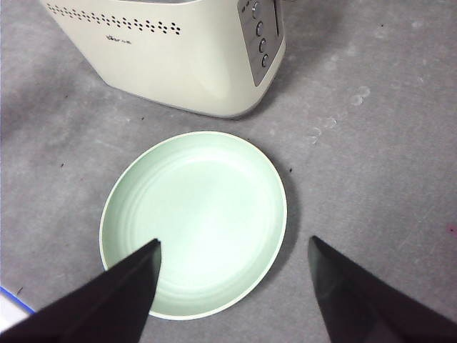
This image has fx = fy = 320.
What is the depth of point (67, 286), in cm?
34.9
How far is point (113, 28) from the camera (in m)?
0.32
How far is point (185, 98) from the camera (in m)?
0.38
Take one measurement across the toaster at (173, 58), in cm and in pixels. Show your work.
Actual size ≈ 24.1 cm
Edges: (86, 58), (281, 58)
Size in the image = 281 − 86 = 195 px
